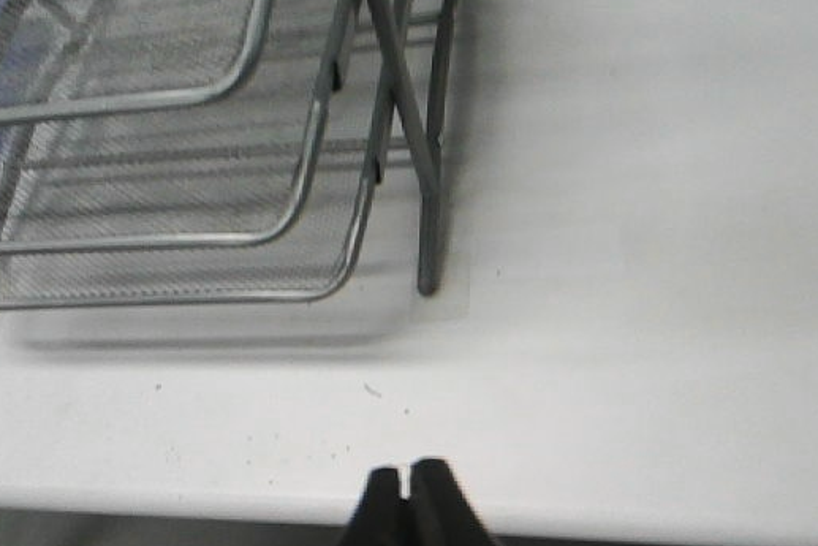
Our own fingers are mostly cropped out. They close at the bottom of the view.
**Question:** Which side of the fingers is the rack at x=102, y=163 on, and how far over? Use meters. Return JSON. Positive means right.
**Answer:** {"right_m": -0.195}

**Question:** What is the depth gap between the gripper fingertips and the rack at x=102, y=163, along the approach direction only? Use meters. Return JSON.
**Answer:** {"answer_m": 0.397}

